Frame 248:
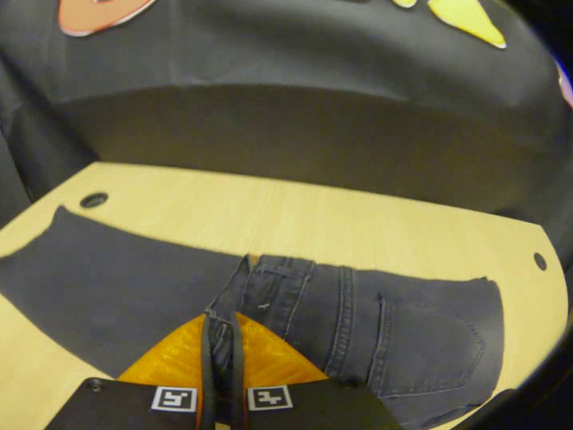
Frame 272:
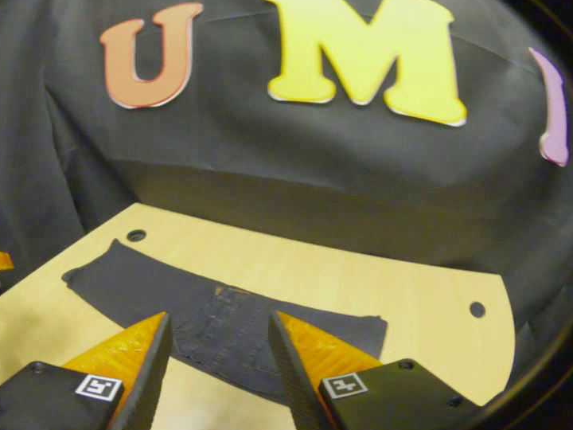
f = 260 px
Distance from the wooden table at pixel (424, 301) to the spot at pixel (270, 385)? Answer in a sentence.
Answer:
The estimated distance from the wooden table at pixel (424, 301) to the spot at pixel (270, 385) is 0.373m.
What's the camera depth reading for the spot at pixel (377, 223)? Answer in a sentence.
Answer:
Measured from the camera, the spot at pixel (377, 223) is 0.544m away.
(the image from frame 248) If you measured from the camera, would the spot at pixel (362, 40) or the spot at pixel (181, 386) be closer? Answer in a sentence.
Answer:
Comparing the spot at pixel (362, 40) and the spot at pixel (181, 386), the smaller distance from the camera belongs to the spot at pixel (181, 386).
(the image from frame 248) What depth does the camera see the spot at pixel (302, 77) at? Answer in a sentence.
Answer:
The z-distance from the camera to the spot at pixel (302, 77) is 0.357m.
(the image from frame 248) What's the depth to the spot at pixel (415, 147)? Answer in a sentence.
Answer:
Along the camera's viewing axis, the spot at pixel (415, 147) is 0.404m out.
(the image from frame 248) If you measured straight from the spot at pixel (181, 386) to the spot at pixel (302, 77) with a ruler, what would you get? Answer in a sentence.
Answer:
The spot at pixel (302, 77) lies at a distance from the spot at pixel (181, 386) of about 0.435m.
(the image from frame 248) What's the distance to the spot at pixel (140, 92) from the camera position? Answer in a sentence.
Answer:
The distance between the lens and the spot at pixel (140, 92) is 0.383m.
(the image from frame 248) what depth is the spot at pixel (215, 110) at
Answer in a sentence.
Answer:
The z-distance from the camera to the spot at pixel (215, 110) is 0.408m.
